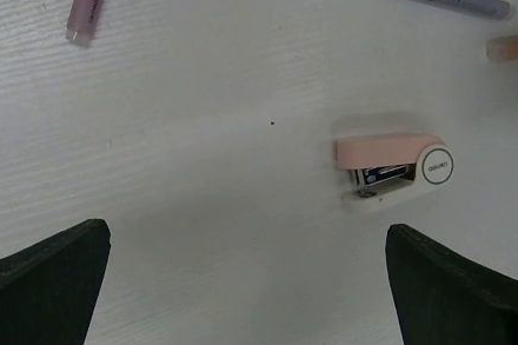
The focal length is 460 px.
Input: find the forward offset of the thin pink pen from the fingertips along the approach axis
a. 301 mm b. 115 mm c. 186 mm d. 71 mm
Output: b. 115 mm
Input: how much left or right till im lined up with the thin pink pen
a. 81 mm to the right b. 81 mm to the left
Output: b. 81 mm to the left
